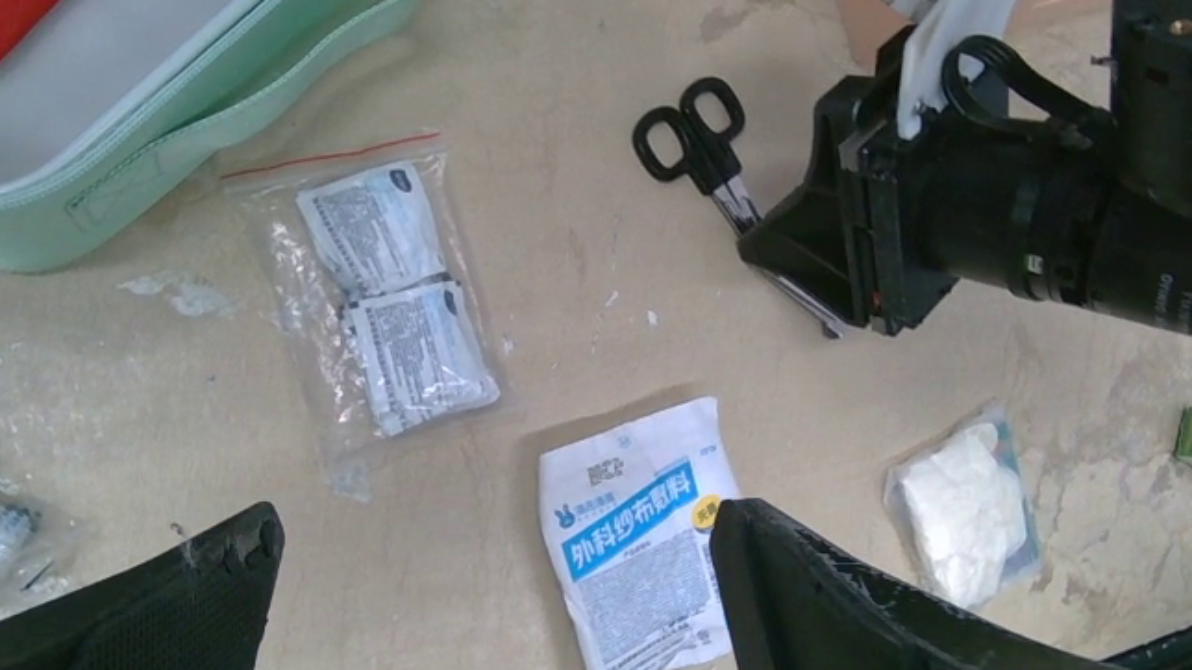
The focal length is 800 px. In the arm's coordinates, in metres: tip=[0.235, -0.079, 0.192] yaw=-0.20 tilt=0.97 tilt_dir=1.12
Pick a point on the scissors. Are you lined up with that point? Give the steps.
Scissors: at (707, 163)
Spot straight below the gripper: (370, 485)
Offset right in the image ≈ 0.153 m
Offset up in the image ≈ 0.152 m
Image right, in the arm's axes = (cos(yaw), sin(yaw)) = (cos(-0.20), sin(-0.20)) = (0.980, -0.199)
Image up, in the arm's axes = (-sin(yaw), cos(yaw)) = (0.199, 0.980)
Move = offset right × image right + offset up × image up = 0.153 × (0.980, -0.199) + 0.152 × (0.199, 0.980) = (0.180, 0.119) m
New position = tip + move = (0.235, -0.079) + (0.180, 0.119) = (0.415, 0.040) m
Length of the move = √(0.180² + 0.119²) = 0.216 m
Lined up (within 0.02 m)? 0.216 ≥ 0.02, so no
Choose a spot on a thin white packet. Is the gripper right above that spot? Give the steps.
Thin white packet: at (637, 485)
Spot straight below the gripper: (370, 485)
Offset right in the image ≈ 0.111 m
Offset up in the image ≈ 0.000 m
Image right, in the arm's axes = (cos(yaw), sin(yaw)) = (cos(-0.20), sin(-0.20)) = (0.980, -0.199)
Image up, in the arm's axes = (-sin(yaw), cos(yaw)) = (0.199, 0.980)
Move = offset right × image right + offset up × image up = 0.111 × (0.980, -0.199) + 0.000 × (0.199, 0.980) = (0.109, -0.022) m
New position = tip + move = (0.235, -0.079) + (0.109, -0.022) = (0.344, -0.101) m
Length of the move = √(0.109² + (-0.022)²) = 0.111 m
Lined up (within 0.02 m)? 0.111 ≥ 0.02, so no
